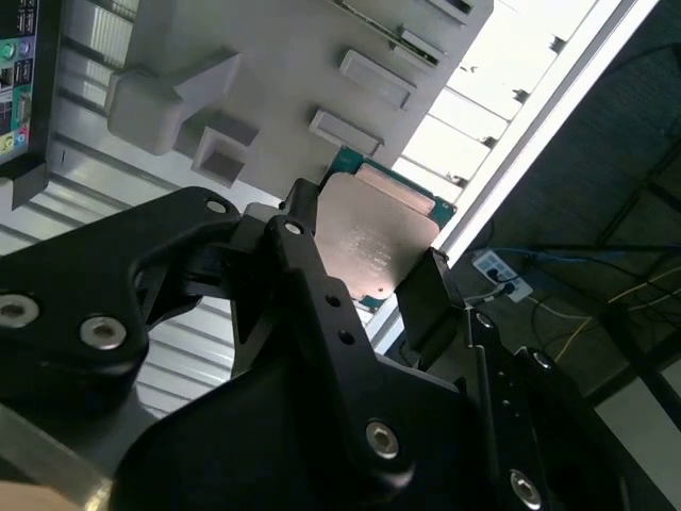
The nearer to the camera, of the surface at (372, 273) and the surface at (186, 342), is the surface at (372, 273).
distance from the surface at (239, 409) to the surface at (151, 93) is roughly 6.8 inches
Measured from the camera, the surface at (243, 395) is 2.6 inches away.
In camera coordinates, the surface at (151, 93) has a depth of 7.5 inches.
